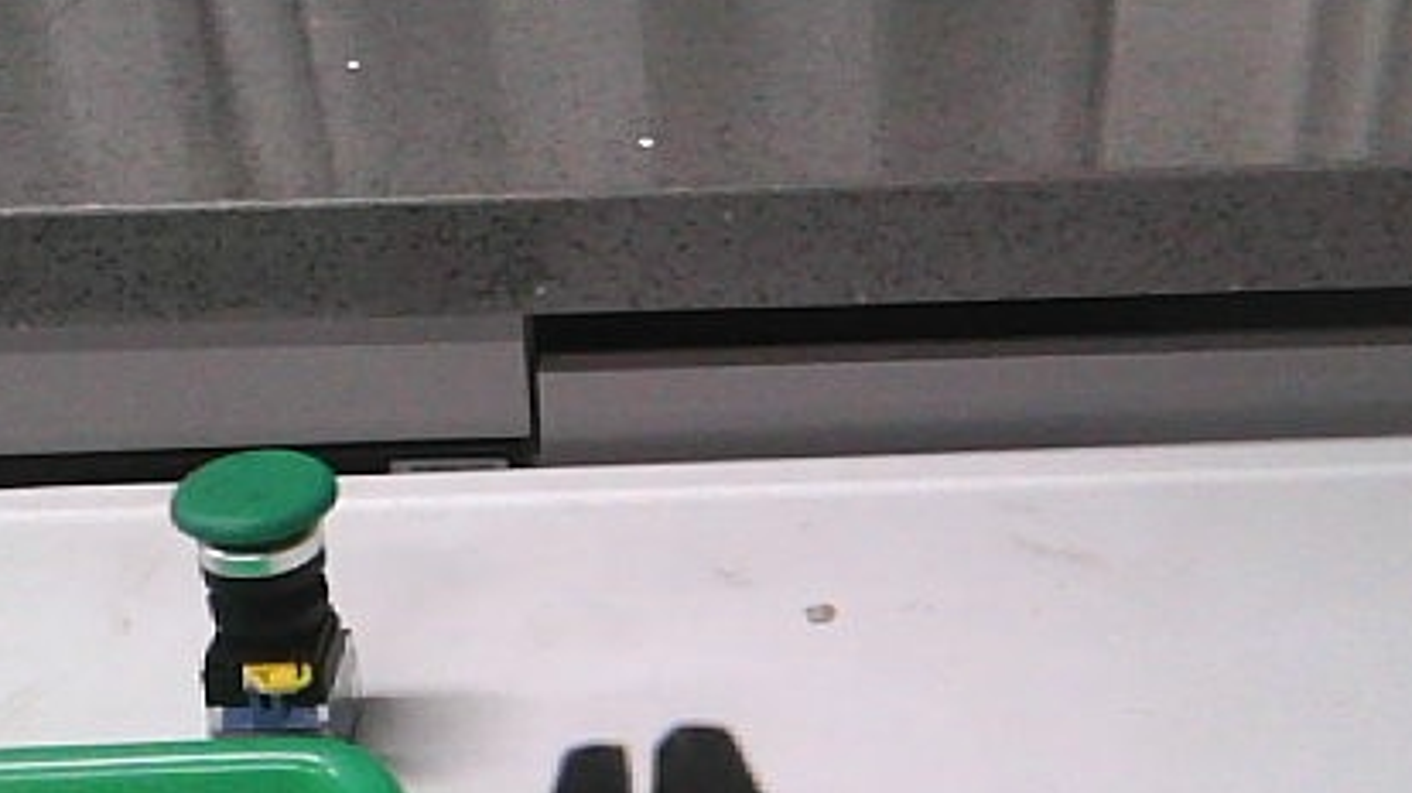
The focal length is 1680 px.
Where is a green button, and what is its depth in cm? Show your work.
Pixel: (258, 497)
Edge pixels: (171, 508), (338, 492)
Span in the image = √((338 - 171)² + (508 - 492)²) = 168 px
True span ≈ 3.8 cm
Depth = focal length × true span / span in the image = 1680 × 3.8 / 168 = 38.0 cm
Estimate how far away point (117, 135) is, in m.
0.585
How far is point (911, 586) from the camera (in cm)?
49.1
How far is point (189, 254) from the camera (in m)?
0.520
